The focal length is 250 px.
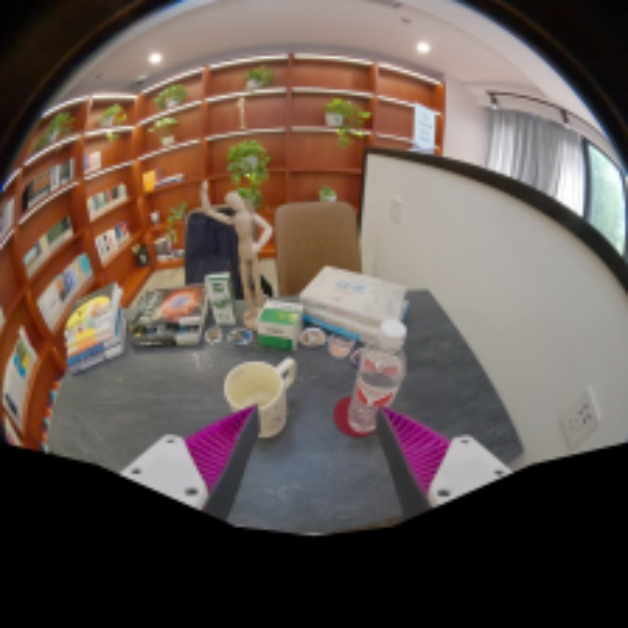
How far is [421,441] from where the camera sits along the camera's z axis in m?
0.103

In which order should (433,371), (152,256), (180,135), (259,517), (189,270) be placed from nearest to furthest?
(259,517) → (433,371) → (189,270) → (180,135) → (152,256)

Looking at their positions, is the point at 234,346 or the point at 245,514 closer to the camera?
the point at 245,514

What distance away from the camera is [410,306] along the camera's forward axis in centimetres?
67.0

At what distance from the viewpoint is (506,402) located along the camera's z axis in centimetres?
38.6

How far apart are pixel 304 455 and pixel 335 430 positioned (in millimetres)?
71

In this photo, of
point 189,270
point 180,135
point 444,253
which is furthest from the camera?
point 180,135

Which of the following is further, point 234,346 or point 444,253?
point 444,253

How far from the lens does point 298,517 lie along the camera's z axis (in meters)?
0.266

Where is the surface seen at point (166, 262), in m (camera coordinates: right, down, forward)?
(-1.767, -0.608, 2.493)

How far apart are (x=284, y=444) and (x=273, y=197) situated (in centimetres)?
241.2

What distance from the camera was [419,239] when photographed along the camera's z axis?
77.0 cm

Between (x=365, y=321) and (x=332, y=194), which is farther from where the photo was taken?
(x=332, y=194)

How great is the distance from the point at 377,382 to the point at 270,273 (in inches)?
86.14

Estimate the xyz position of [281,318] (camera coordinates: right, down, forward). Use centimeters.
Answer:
(-7.0, 1.1, 51.1)

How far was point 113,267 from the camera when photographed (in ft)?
6.124

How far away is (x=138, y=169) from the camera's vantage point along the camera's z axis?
5.594 feet

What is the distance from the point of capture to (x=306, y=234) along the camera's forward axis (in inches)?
42.54

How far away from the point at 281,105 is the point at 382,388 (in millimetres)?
2550

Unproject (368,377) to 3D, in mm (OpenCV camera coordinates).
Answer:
(66, 79, 292)

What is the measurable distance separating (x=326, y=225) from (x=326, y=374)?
80.0cm

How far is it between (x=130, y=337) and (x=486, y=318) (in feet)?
2.955

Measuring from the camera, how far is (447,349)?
53.7cm
